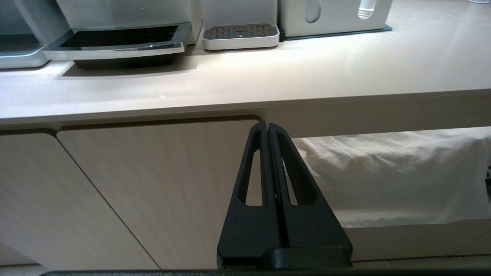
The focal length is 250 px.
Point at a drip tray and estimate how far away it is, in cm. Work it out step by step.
Position in the image: (152, 40)
Edge pixels: (47, 46), (187, 39)
Size in pixels = √((187 - 47)² + (46 - 39)²) = 140 px
Physical size ≈ 30.1 cm
Depth = focal length · physical size / size in pixels = 250 · 30.1 / 140 = 53.8 cm
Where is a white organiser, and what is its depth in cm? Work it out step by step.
Position in the image: (239, 21)
Edge pixels: (203, 25), (276, 21)
Size in pixels = √((276 - 203)² + (25 - 21)²) = 73 px
Physical size ≈ 18.8 cm
Depth = focal length · physical size / size in pixels = 250 · 18.8 / 73 = 64.4 cm
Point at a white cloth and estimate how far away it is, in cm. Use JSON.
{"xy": [399, 178], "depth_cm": 76.9}
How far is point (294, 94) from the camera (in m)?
0.459
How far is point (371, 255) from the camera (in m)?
1.006
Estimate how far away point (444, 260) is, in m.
1.063
